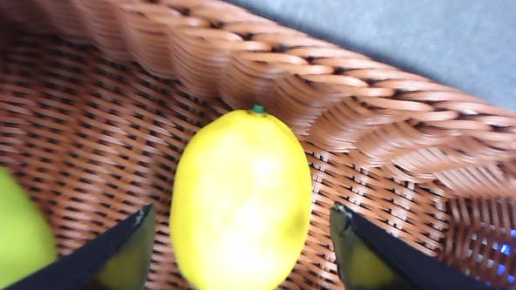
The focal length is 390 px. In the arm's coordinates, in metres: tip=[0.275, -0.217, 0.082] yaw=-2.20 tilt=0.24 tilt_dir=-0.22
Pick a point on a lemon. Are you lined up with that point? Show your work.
Lemon: pixel (239, 207)
Going straight down, the gripper lands at: (245, 208)
Gap right in the picture ≈ -0.001 m
Gap up in the picture ≈ 0.000 m
Picture right, in the arm's axes = (cos(yaw), sin(yaw)) = (cos(-2.20), sin(-2.20)) = (-0.589, -0.808)
Picture up, in the arm's axes = (-sin(yaw), cos(yaw)) = (0.808, -0.589)
Move = gap right * picture right + gap up * picture up = -0.001 * (-0.589, -0.808) + 0.000 * (0.808, -0.589) = (0.001, 0.001) m
New position = tip + move = (0.275, -0.217) + (0.001, 0.001) = (0.276, -0.216) m
Distance to move = sqrt(0.001^2 + 0.001^2) = 0.001 m
Lined up (within 0.02 m)? 0.001 < 0.02, so yes
